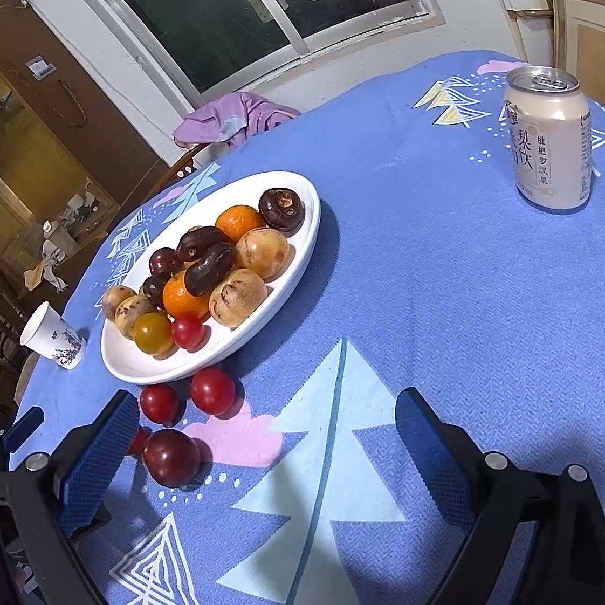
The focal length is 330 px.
Question: In a coordinate system for this image where y increases upward, would the red tomato seen at (159,403) get a higher y value than the tan round fruit seen at (238,296)?
(a) no
(b) yes
Answer: (a)

Question: In a copy of this image mirrored top-to-bottom, is the red round fruit seen at (213,389) to the right or left of the paper cup seen at (46,335)?
(a) left
(b) right
Answer: (b)

Question: The white oval plate seen at (126,362) would vanish from the frame earliest under a pan in which direction, right or left?
(a) right
(b) left
Answer: (a)

Question: If the arm drove the camera straight at either of the red tomato seen at (159,403) or the paper cup seen at (46,335) at the same speed, which would leave less time to stop before impact?
(a) the red tomato
(b) the paper cup
Answer: (a)

Question: If the image were rotated 90 degrees counterclockwise, would the red tomato seen at (159,403) be above or below the paper cup seen at (46,335)?
(a) above
(b) below
Answer: (a)

Question: Which would a lidar pulse from the camera bounce back from sooner: the paper cup seen at (46,335) or the red tomato seen at (159,403)?
(a) the paper cup
(b) the red tomato
Answer: (b)

